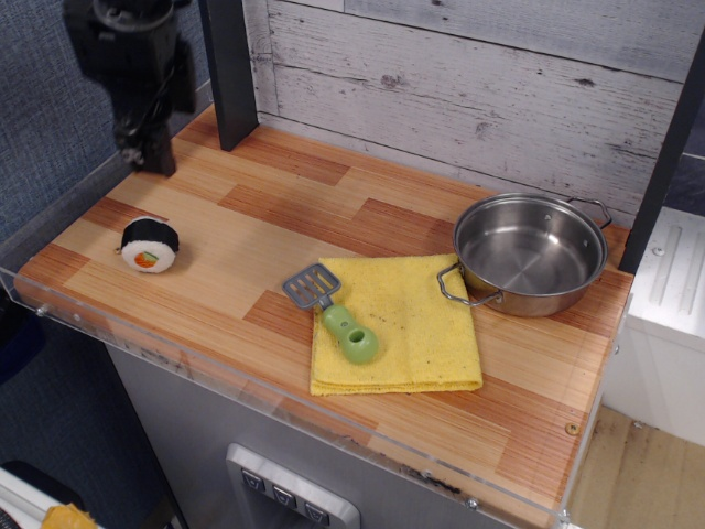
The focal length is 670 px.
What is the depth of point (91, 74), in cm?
38.0
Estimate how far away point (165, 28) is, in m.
0.375
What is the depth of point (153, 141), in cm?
38.6
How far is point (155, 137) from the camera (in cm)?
38.3
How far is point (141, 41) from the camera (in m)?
0.355
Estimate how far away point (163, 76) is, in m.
0.383
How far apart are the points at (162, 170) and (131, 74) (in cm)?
6.2
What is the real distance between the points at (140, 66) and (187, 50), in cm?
5.7
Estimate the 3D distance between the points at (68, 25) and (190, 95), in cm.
10.3
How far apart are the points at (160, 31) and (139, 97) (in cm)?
3.8
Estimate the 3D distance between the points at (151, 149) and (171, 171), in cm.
2.9
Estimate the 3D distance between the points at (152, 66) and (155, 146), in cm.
4.5
